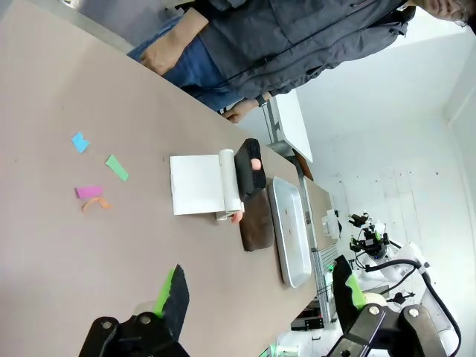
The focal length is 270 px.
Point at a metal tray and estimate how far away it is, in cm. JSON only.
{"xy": [290, 230], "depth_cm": 94.2}
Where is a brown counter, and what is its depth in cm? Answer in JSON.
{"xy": [59, 245], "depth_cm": 24.4}
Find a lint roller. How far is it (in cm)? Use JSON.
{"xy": [229, 186], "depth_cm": 44.7}
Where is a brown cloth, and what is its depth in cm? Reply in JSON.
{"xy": [256, 230], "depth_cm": 66.3}
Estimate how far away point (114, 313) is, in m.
0.279
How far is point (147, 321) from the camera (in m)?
0.091
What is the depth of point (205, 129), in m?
0.589
